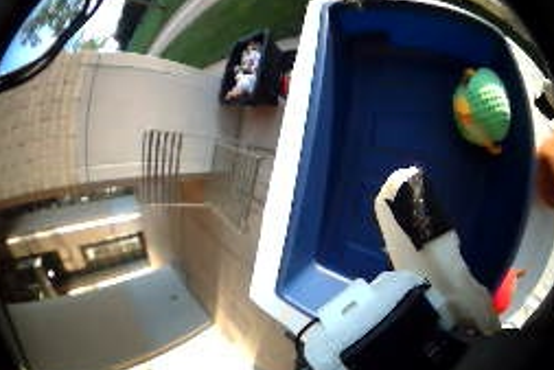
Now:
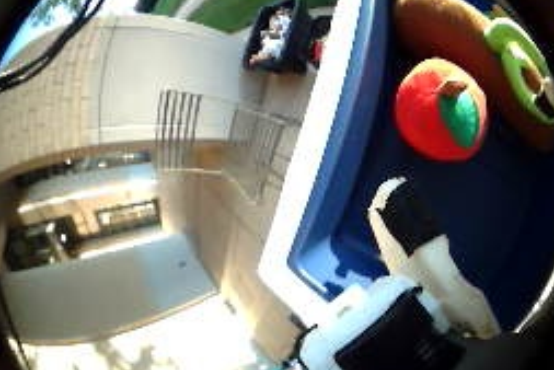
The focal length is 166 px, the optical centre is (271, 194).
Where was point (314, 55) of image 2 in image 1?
[283, 89]
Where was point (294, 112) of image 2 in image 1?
[269, 143]
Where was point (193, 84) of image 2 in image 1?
[174, 121]
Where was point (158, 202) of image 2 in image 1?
[143, 235]
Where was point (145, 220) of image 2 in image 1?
[131, 254]
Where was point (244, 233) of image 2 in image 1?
[232, 262]
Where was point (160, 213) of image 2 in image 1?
[146, 247]
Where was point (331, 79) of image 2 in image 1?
[293, 135]
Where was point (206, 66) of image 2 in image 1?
[186, 104]
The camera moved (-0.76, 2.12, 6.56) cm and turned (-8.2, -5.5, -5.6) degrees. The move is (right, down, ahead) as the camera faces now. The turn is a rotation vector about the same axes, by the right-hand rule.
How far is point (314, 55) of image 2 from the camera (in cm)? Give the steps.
Same point in image 1: (283, 89)
Lens distortion: too large to triangulate
Estimated depth ≈ 73.2 cm
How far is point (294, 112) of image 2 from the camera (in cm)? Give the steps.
Same point in image 1: (269, 143)
Lens distortion: too large to triangulate
Estimated depth ≈ 116.8 cm
